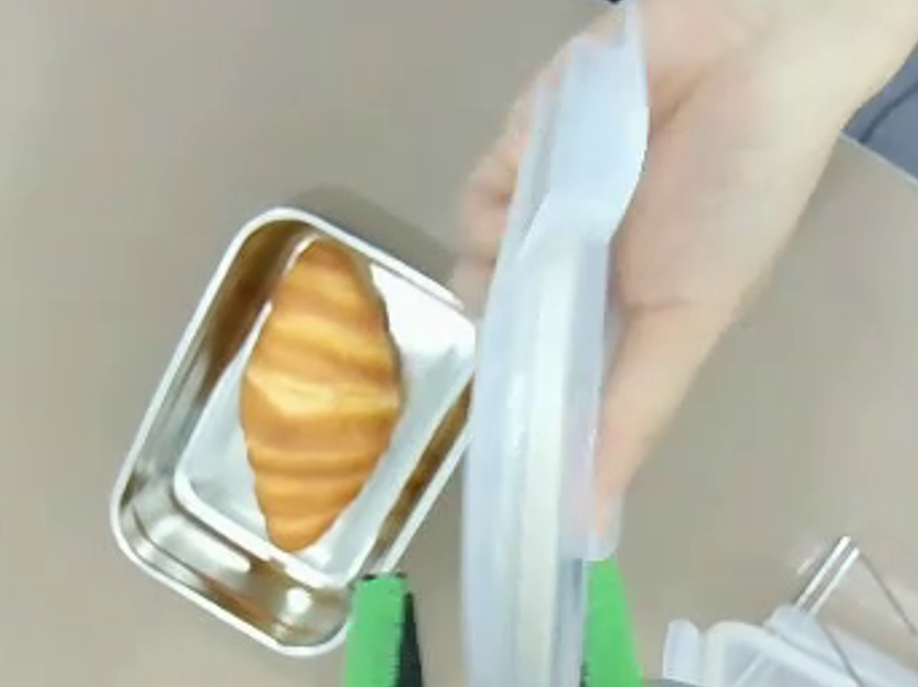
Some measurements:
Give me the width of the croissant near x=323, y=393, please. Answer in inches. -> Roughly 2.8in
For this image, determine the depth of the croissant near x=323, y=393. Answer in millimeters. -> Roughly 413mm
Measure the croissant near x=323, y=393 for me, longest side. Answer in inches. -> Roughly 5.1in
